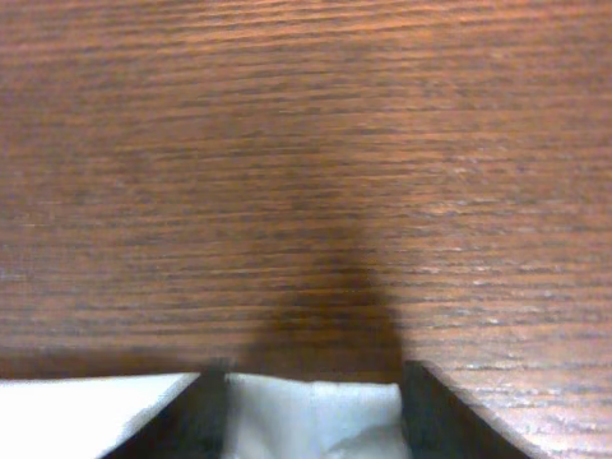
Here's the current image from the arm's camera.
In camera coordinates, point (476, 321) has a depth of 4 in.
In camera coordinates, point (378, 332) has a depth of 4 in.
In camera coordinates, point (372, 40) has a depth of 4 in.
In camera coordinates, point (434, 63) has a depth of 4 in.
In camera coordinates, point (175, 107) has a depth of 4 in.
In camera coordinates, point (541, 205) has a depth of 4 in.
